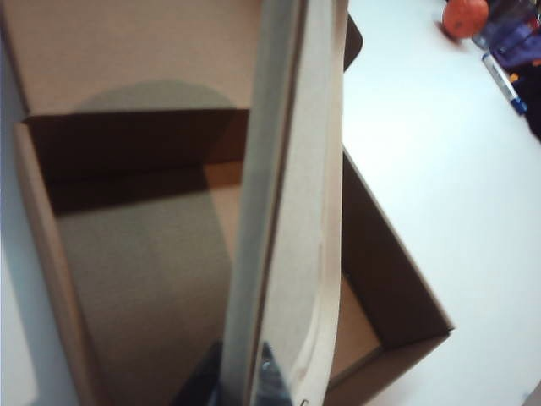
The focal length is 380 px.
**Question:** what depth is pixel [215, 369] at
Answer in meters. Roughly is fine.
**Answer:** 0.08 meters

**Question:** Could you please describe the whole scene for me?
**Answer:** An open, brown cardboard box sits on a white surface, with a pale, curved, flat-sided object held up close to the camera in front of it. In the top right corner there is a round orange-red object, a blue and white pen or marker, and some dark and purple items. The picture is slightly blurry.

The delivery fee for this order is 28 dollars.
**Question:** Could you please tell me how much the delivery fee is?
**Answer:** The delivery fee is 28 dollars.

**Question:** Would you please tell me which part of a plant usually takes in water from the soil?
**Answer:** The roots usually take in water from the soil.

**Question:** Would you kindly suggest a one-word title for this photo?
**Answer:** Box

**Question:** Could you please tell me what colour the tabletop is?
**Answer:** White

